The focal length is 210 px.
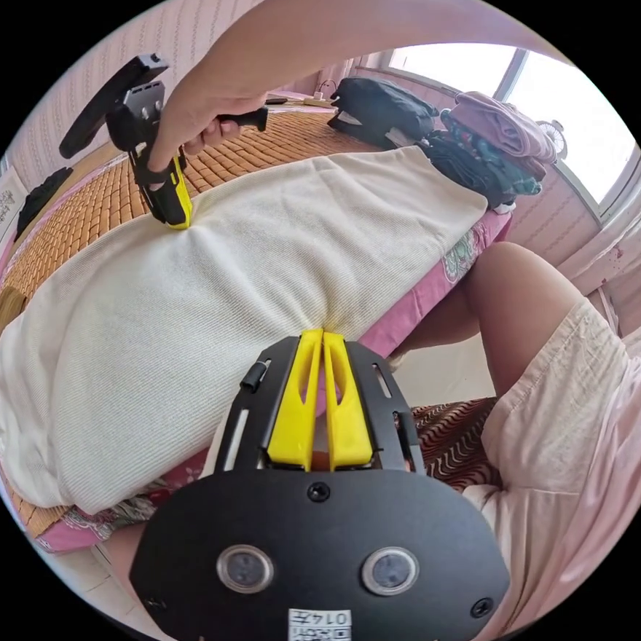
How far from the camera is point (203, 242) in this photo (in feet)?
0.70

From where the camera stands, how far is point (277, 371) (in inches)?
3.51

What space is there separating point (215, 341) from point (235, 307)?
0.125ft

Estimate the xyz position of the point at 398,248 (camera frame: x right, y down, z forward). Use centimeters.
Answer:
(10.5, -9.8, 25.7)

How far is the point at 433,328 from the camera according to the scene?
0.57 m

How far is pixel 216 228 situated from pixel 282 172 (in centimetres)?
15.9

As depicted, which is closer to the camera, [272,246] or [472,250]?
[272,246]

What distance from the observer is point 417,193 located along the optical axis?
35.2 centimetres

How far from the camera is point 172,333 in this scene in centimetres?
15.8

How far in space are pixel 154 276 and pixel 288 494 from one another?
0.24 m

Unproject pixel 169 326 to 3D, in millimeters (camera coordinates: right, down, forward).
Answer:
(-140, 4, 160)

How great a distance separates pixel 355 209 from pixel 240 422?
30.7cm

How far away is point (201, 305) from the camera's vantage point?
178 mm

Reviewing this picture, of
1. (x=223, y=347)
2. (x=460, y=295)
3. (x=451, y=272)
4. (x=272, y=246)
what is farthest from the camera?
(x=460, y=295)

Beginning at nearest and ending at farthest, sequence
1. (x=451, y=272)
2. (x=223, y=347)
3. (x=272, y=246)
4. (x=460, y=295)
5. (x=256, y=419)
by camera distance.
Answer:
(x=256, y=419) → (x=223, y=347) → (x=272, y=246) → (x=451, y=272) → (x=460, y=295)

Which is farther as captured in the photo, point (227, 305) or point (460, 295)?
point (460, 295)

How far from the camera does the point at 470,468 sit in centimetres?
19.6

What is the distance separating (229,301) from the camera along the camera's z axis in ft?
0.61

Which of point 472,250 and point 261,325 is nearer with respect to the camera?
point 261,325

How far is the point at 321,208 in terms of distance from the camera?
270 mm

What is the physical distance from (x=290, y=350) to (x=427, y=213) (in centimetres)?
36.6

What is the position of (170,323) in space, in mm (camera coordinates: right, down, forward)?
(-140, 1, 162)

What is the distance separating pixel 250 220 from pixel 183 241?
3.45 inches
